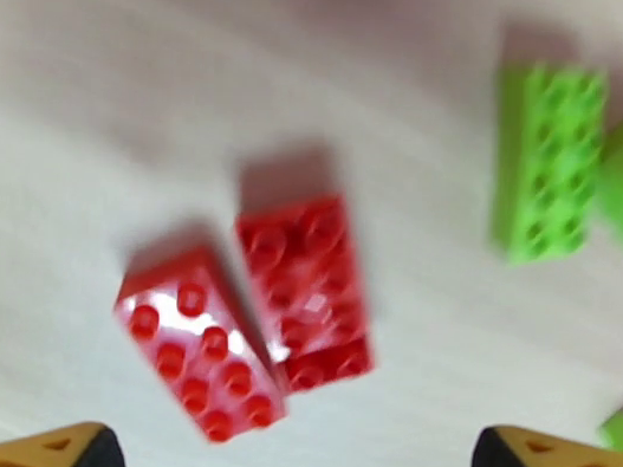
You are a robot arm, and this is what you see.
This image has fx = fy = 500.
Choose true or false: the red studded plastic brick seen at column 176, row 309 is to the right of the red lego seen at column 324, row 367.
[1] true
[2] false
2
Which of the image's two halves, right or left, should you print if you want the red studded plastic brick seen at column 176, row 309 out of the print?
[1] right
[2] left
1
